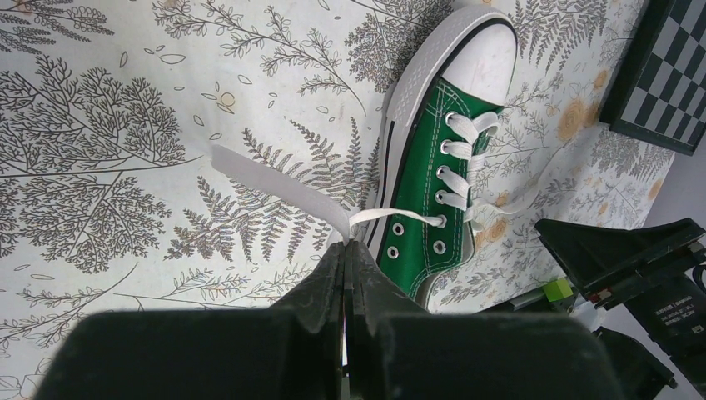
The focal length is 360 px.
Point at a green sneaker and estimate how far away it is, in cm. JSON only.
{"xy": [447, 100], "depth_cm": 22.4}
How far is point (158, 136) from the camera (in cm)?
18.3
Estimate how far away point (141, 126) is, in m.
0.178
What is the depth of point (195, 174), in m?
0.200
